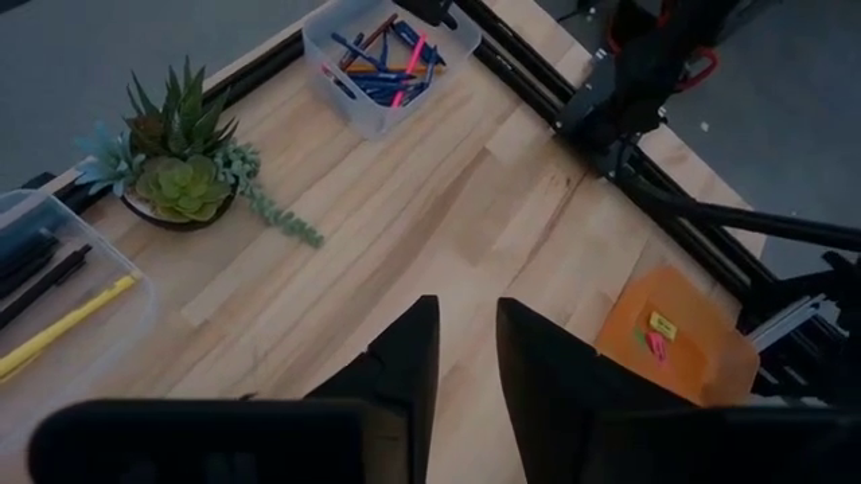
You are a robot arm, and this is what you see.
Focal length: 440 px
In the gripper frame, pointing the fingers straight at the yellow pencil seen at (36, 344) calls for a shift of 34.3 cm to the left and 14.6 cm down.
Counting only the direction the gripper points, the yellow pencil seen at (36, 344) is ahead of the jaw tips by 21.4 cm.
